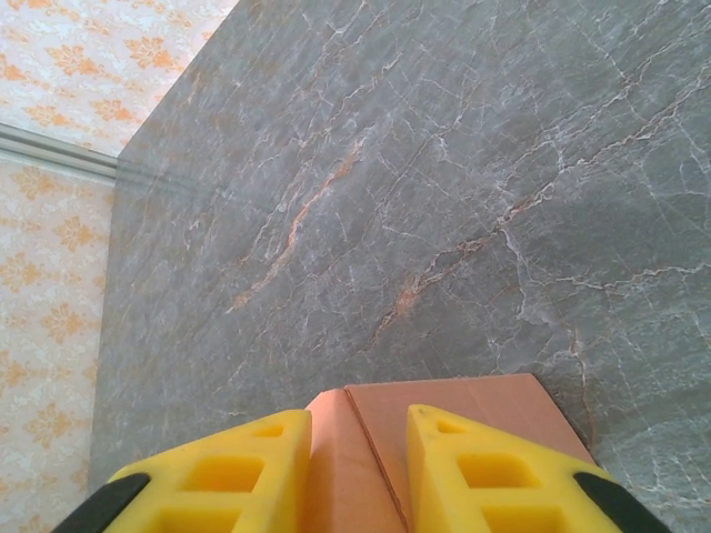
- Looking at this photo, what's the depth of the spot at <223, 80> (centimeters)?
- 42.9 cm
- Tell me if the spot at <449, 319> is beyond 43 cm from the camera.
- No
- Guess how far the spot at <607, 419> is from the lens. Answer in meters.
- 0.150 m
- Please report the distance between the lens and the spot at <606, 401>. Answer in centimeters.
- 15.1 cm
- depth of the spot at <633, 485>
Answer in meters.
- 0.141 m
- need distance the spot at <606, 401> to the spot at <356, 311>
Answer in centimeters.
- 13.2 cm
